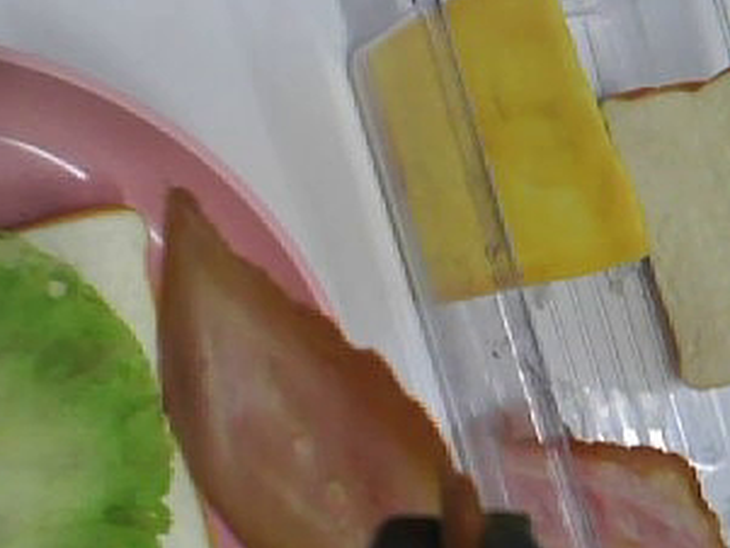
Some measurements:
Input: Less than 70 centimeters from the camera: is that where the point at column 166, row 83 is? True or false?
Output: True.
